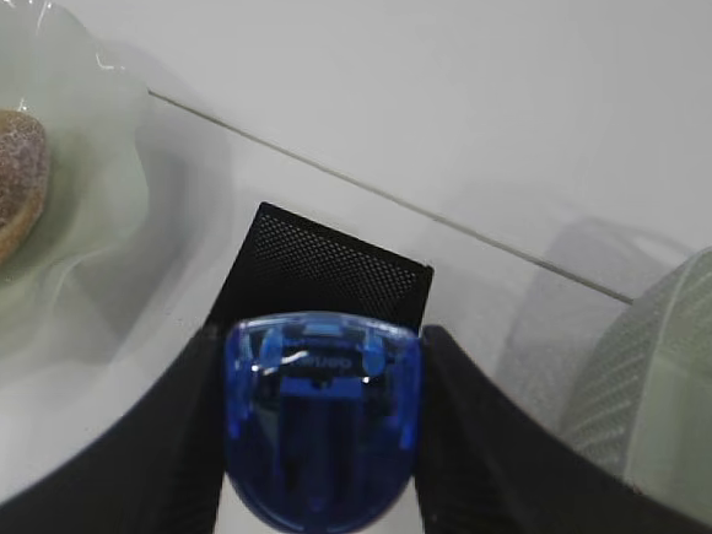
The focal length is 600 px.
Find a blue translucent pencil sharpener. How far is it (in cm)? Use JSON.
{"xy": [323, 386], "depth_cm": 10.0}
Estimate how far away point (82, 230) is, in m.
0.322
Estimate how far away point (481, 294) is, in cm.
34.6
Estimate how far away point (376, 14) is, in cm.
44.2
